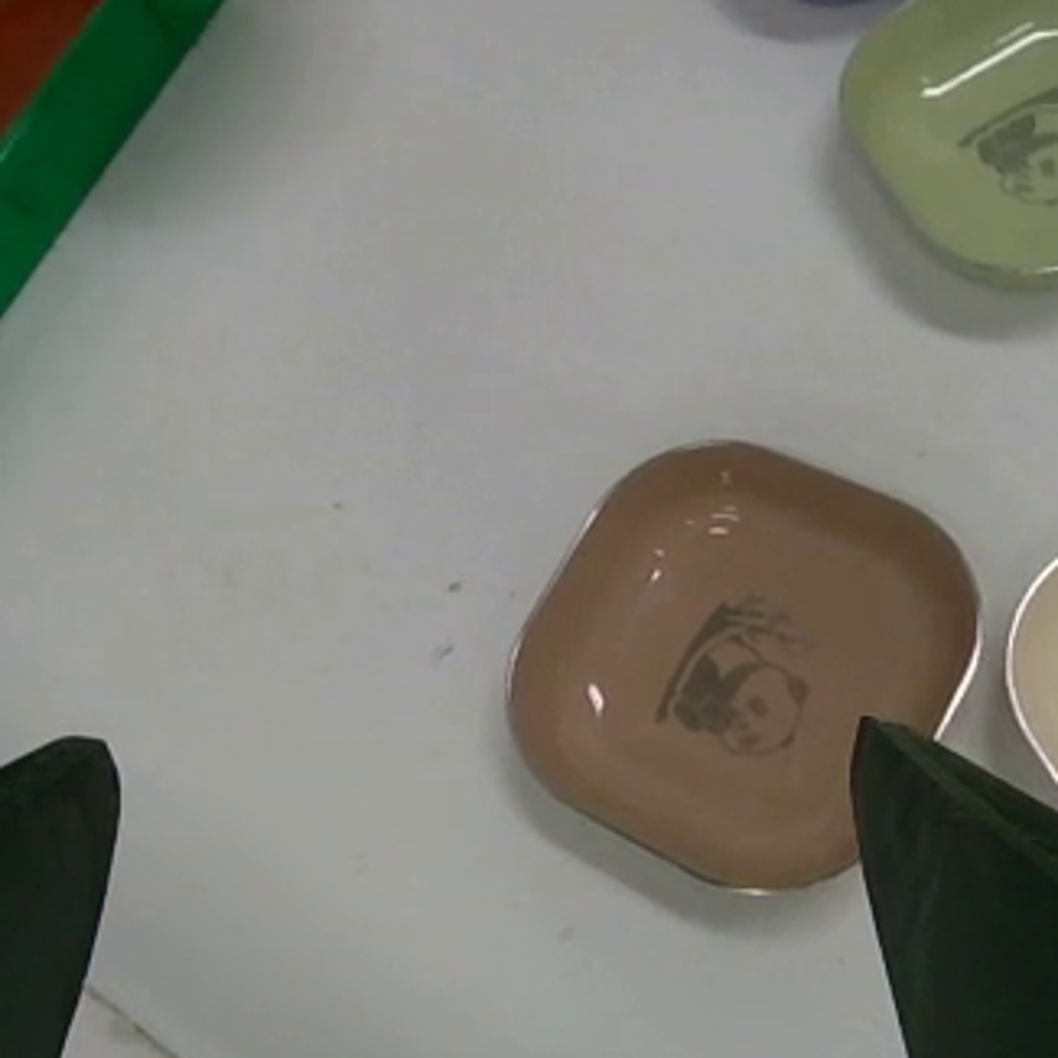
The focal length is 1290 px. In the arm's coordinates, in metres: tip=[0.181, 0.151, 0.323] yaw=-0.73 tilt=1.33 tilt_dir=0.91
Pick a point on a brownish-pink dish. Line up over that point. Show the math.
Brownish-pink dish: at (750, 600)
Spot straight below the gripper: (809, 1041)
Error right in the image ≈ -0.005 m
Error up in the image ≈ 0.151 m
Image right, in the arm's axes = (cos(yaw), sin(yaw)) = (cos(-0.73), sin(-0.73)) = (0.745, -0.667)
Image up, in the arm's axes = (-sin(yaw), cos(yaw)) = (0.667, 0.745)
Move = error right × image right + error up × image up = -0.005 × (0.745, -0.667) + 0.151 × (0.667, 0.745) = (0.097, 0.116) m
New position = tip + move = (0.181, 0.151) + (0.097, 0.116) = (0.278, 0.267) m
Length of the move = √(0.097² + 0.116²) = 0.151 m
Lined up before the move (within 0.02 m)? 0.151 ≥ 0.02, so no
